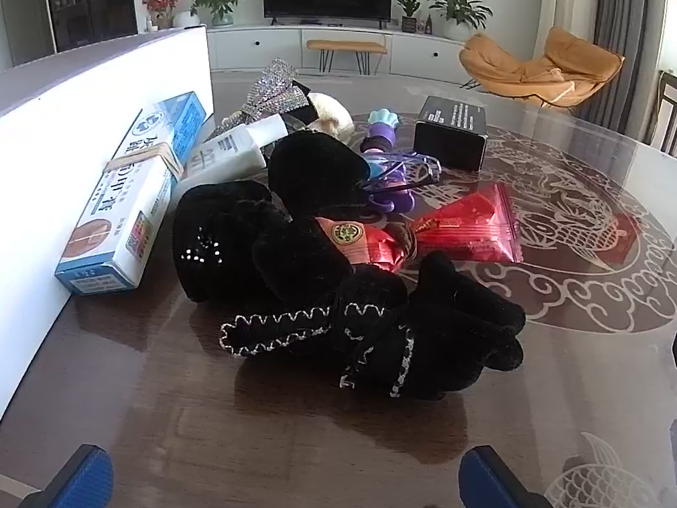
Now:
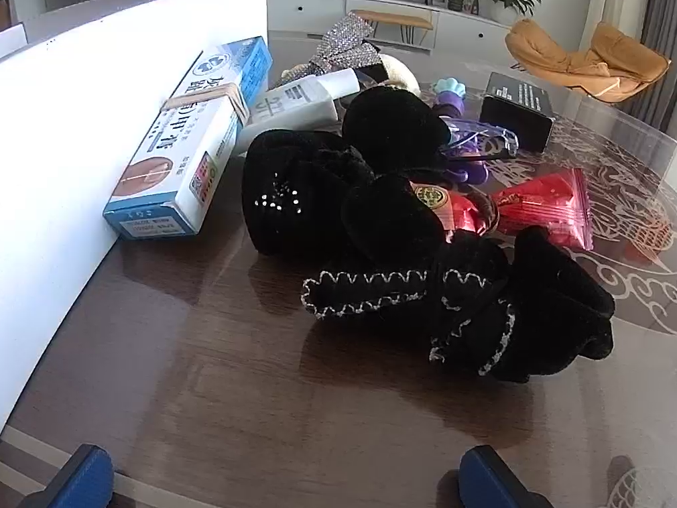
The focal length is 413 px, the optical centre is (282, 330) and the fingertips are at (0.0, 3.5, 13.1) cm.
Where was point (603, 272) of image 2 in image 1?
[536, 282]
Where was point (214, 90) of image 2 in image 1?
[148, 150]
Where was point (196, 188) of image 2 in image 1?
[132, 246]
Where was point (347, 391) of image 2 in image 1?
[267, 420]
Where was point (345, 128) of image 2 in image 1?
[270, 174]
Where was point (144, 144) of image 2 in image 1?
[88, 206]
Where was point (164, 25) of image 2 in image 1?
[107, 87]
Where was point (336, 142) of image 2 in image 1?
[255, 191]
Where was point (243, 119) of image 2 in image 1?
[177, 175]
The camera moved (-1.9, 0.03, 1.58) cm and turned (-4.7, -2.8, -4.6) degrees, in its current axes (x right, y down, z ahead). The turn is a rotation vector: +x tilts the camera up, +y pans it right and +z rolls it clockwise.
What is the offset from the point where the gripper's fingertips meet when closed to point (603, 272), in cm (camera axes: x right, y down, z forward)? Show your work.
In image 1: (536, 282)
Lens distortion: too large to triangulate
Depth ~ 16.0 cm
Right of the camera ~ 16.2 cm
Down from the camera ~ -3.0 cm
Offset = (right, down, depth) - fingertips = (16.2, -3.0, 16.0) - (0.0, 3.5, 13.1) = (16.2, -6.5, 2.9) cm
Would the fingertips close on that exact spot? no
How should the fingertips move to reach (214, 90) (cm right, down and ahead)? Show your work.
In image 1: (148, 150)
Lens distortion: too large to triangulate
Depth ~ 16.4 cm
Right of the camera ~ -3.1 cm
Down from the camera ~ -11.0 cm
Offset = (right, down, depth) - fingertips = (-3.1, -11.0, 16.4) - (0.0, 3.5, 13.1) = (-3.1, -14.5, 3.3) cm
Would the fingertips close on that exact spot? no
